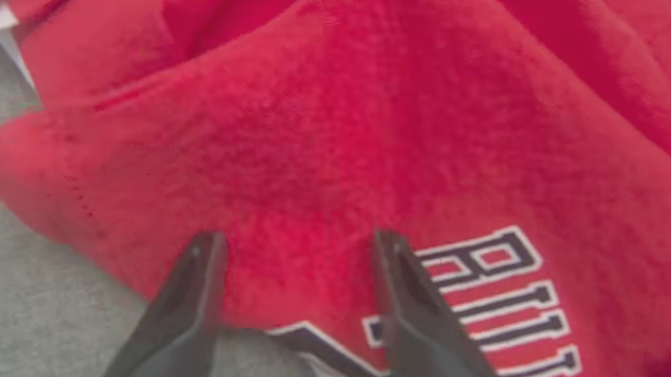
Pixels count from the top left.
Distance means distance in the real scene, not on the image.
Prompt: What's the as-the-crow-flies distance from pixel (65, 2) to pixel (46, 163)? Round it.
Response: 5 cm

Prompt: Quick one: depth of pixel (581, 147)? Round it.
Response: 10 cm

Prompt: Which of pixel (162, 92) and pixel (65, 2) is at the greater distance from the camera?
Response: Pixel (65, 2)

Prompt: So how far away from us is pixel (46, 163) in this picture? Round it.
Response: 9 cm

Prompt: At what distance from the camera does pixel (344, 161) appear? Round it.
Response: 10 cm

